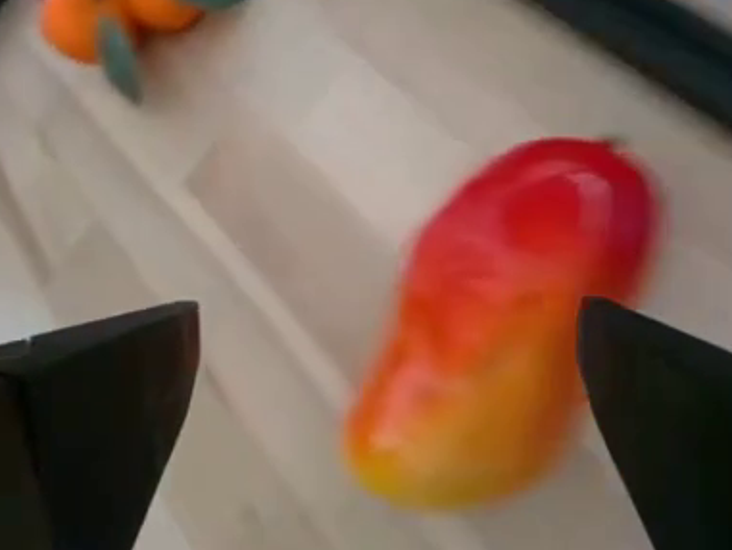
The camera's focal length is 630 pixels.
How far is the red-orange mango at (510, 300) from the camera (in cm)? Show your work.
Real span ≈ 11.3 cm
Edges: (413, 506), (587, 139)
Span in pixels = √((587 - 413)² + (506 - 139)²) = 406 px
Distance from the camera = focal length · real span / span in pixels = 630 · 11.3 / 406 = 17.5 cm
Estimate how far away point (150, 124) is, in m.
0.298
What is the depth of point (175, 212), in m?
0.280
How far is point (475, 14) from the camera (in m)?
0.230
